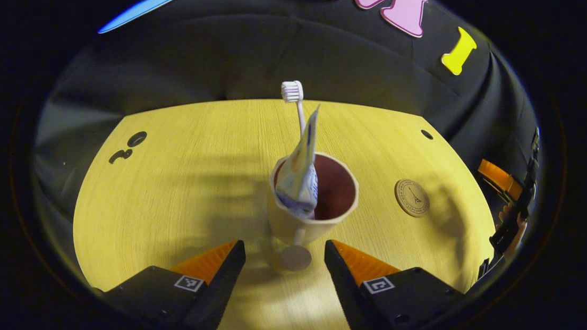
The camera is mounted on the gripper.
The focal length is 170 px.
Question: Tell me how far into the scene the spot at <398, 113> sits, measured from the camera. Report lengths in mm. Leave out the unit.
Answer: 511

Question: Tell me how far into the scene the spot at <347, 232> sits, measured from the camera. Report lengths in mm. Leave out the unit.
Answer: 204

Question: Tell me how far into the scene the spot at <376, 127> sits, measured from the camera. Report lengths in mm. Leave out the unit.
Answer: 403

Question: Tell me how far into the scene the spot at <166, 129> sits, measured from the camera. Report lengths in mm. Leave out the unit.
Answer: 279

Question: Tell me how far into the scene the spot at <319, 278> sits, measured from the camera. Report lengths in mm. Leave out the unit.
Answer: 156

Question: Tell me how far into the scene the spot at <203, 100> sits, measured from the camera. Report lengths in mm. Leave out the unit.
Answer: 335

